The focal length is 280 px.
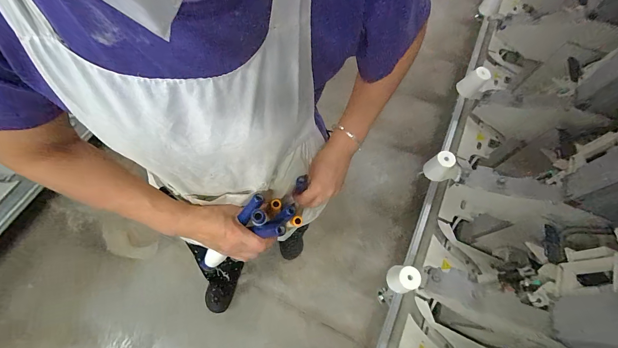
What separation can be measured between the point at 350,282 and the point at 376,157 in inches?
25.97

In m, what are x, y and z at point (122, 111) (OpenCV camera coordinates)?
(-0.172, -0.058, 0.262)

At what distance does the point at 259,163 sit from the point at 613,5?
51.72 inches

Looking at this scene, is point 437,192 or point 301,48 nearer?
point 301,48

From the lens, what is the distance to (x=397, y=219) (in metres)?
1.392

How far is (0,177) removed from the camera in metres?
1.151

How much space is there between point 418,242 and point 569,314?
1.710 feet

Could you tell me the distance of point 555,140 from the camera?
0.874m

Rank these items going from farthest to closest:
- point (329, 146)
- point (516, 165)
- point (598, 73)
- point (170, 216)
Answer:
point (516, 165), point (598, 73), point (329, 146), point (170, 216)

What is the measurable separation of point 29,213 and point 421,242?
5.886 feet

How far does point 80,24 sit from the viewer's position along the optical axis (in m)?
0.201

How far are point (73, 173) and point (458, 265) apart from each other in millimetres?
1170

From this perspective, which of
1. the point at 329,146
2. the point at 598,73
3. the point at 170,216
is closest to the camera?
the point at 170,216

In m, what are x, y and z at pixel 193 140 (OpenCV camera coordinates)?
(-0.122, -0.035, 0.298)

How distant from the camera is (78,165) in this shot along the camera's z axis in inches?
14.26

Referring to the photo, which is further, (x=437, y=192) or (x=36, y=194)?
(x=36, y=194)

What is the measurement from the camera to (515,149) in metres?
1.011

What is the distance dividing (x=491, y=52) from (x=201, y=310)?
198.6 centimetres

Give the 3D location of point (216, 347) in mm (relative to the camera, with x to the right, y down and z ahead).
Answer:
(-385, 722, 1178)

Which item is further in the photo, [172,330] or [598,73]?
[172,330]

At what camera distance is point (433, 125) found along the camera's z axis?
1654 millimetres

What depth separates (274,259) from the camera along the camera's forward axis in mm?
1294

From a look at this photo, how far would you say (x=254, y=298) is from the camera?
4.061 feet
